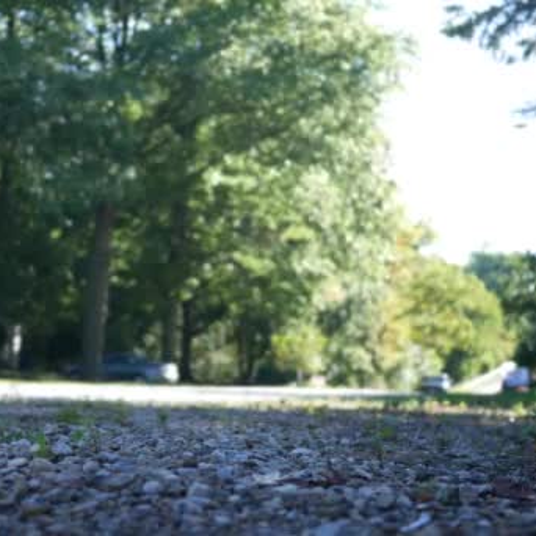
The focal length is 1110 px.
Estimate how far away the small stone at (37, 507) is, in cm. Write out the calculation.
Edges: (22, 510), (49, 506)
Actual span ≈ 11.8 cm
Span in pixels = √((49 - 22)² + (510 - 506)²) = 27 px
Depth = focal length × actual span / span in pixels = 1110 × 11.8 / 27 = 485.1 cm
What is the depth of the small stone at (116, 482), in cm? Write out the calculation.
Edges: (101, 484), (134, 479)
Actual span ≈ 16.3 cm
Span in pixels = √((134 - 101)² + (484 - 479)²) = 33 px
Depth = focal length × actual span / span in pixels = 1110 × 16.3 / 33 = 548.3 cm
